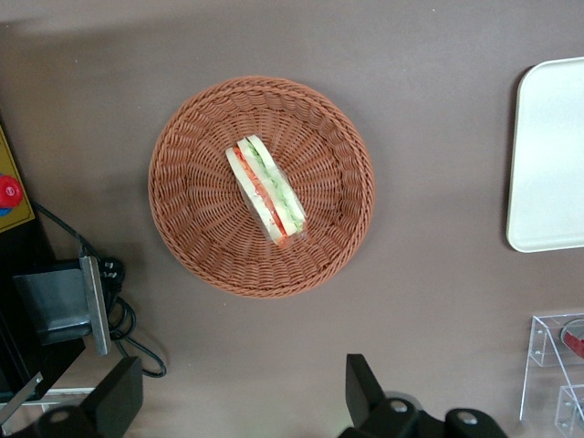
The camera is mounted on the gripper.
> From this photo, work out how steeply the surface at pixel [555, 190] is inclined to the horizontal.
1 degree
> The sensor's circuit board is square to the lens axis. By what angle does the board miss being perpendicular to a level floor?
74 degrees
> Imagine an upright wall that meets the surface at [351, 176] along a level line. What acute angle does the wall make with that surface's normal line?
65 degrees
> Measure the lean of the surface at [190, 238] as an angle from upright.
31 degrees
